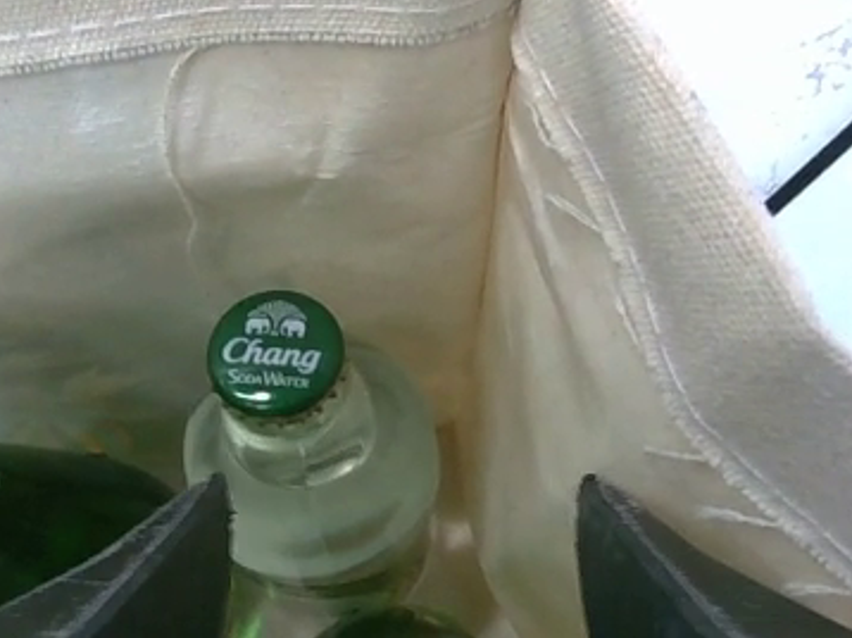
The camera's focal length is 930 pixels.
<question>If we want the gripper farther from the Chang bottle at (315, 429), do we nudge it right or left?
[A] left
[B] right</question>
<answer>[B] right</answer>
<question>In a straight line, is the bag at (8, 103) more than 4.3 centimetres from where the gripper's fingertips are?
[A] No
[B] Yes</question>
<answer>[B] Yes</answer>
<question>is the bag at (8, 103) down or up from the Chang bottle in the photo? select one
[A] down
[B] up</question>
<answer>[B] up</answer>
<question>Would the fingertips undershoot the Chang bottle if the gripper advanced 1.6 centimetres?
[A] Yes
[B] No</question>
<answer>[A] Yes</answer>
